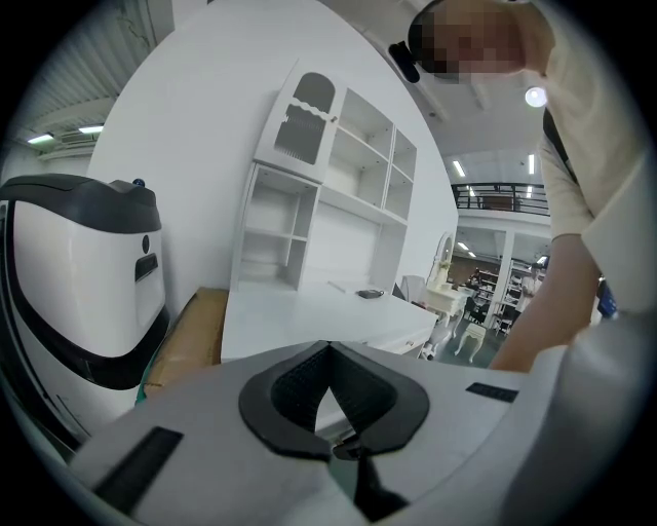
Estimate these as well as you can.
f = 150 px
### I'm trying to figure out if the spot at pixel 230,337 or the spot at pixel 215,151 is closer to the camera. Which? Format: JSON
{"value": "spot at pixel 230,337"}

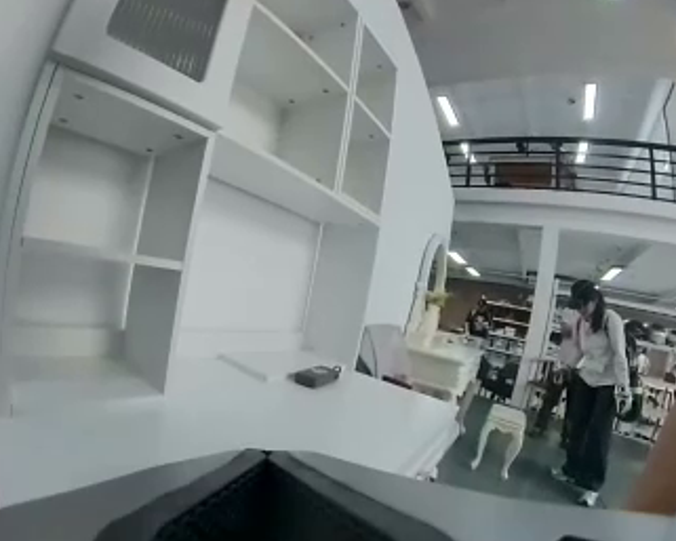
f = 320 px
### I'm trying to figure out if the spot at pixel 430,26 or the spot at pixel 548,333 is closer to the camera. Which? Format: JSON
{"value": "spot at pixel 548,333"}

